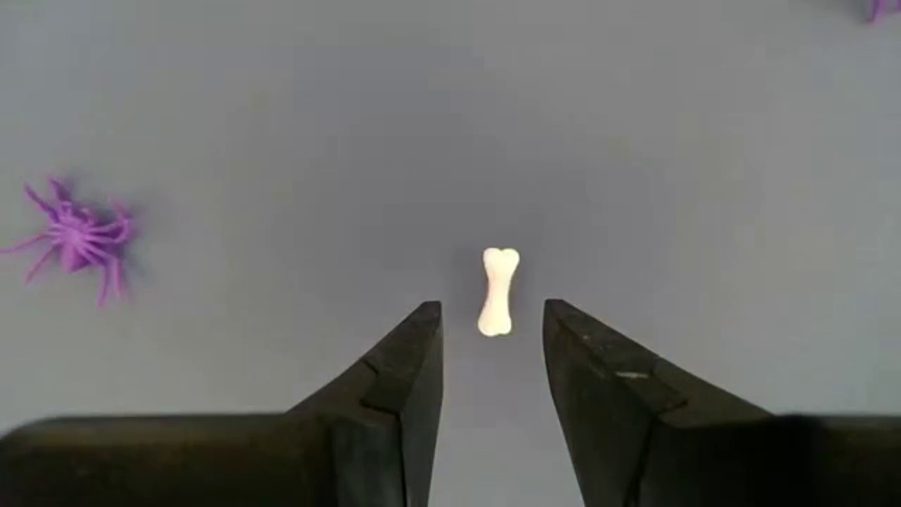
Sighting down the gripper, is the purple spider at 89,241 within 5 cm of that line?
Nope.
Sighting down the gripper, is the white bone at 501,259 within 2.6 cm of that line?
Yep.
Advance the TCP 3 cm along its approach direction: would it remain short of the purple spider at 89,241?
Nope.
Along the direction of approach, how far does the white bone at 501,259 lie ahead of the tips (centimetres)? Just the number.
2.0
